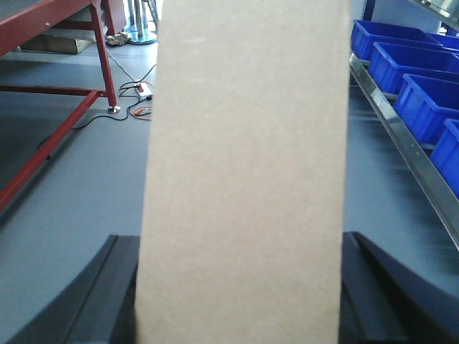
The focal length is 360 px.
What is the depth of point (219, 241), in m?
0.078
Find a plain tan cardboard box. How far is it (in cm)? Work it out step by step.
Position in the image: (244, 173)
Edge pixels: (147, 167), (344, 176)
Size in the image = √((344 − 147)² + (176 − 167)²) = 197 px
Physical size ≈ 4.4 cm
Distance = focal length × physical size ÷ size in the image = 360 × 4.4 ÷ 197 = 8.0 cm
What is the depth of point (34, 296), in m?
1.239
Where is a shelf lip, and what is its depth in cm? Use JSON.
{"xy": [401, 137], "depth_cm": 157.3}
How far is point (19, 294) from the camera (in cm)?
124.3
